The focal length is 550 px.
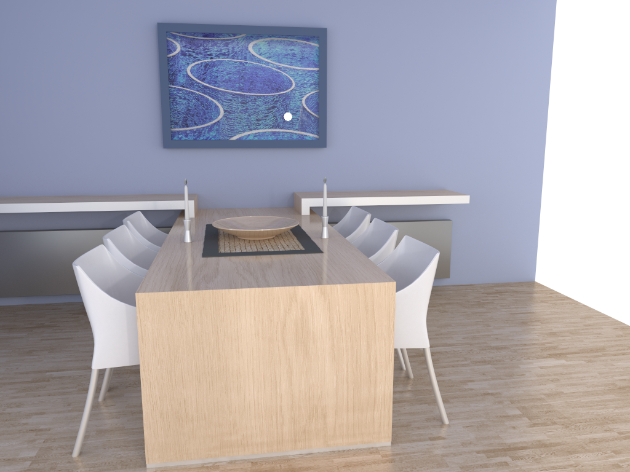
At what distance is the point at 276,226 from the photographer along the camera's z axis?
3.24 meters

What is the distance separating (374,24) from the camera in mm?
4272

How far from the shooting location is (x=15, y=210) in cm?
366

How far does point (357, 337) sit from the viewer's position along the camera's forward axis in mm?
2196

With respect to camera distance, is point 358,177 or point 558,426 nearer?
point 558,426

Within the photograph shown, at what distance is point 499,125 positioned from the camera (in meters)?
4.59

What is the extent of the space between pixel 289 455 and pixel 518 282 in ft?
10.8

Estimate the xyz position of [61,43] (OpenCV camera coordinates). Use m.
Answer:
(-1.83, -1.39, 3.94)

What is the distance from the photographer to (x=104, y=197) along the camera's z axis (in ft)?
13.1

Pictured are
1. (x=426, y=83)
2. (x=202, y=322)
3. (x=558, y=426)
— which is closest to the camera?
(x=202, y=322)

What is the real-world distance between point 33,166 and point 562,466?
388cm

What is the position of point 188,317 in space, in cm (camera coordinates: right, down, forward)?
(-48, 31, 207)

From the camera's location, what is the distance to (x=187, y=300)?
2057 mm

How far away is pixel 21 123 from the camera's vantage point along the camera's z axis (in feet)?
13.1

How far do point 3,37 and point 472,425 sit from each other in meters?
3.96

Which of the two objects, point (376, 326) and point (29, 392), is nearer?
point (376, 326)

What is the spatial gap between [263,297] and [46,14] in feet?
10.1

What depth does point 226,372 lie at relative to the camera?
7.00 feet

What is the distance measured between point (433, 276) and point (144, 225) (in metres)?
2.12

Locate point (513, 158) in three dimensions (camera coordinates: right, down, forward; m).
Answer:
(1.70, -0.66, 4.66)

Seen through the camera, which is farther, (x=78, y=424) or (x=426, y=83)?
(x=426, y=83)

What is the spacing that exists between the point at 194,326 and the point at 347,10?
10.1 ft

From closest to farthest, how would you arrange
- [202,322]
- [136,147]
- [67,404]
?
[202,322] < [67,404] < [136,147]
